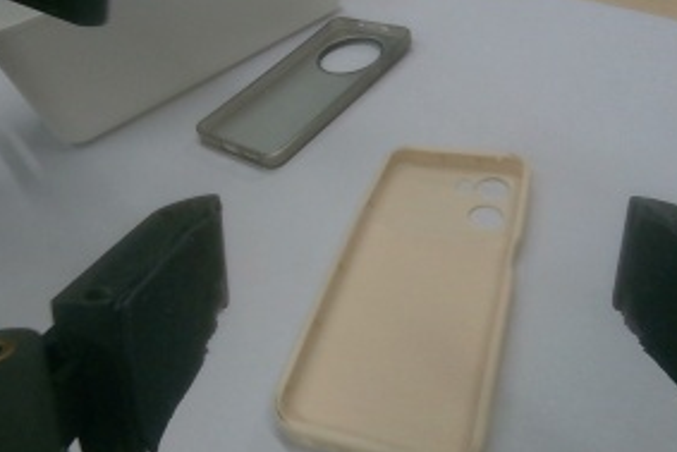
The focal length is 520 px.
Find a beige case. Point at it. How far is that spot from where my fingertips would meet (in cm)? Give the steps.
Where the fingertips would meet: pixel (415, 228), depth ≈ 11.2 cm
Beige case: pixel (412, 316), depth ≈ 22.7 cm
Forward = object depth - fingertip depth = 22.7 - 11.2 = 11.5 cm
Right of the fingertips ≈ 0.8 cm
Down from the fingertips ≈ 4.7 cm
Total distance = sqrt(forward^2 + right^2 + down^2) = sqrt(11.5^2 + 0.8^2 + 4.7^2) = 12.4 cm
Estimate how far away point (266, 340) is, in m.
0.230
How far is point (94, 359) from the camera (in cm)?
6.4
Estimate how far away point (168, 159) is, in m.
0.344
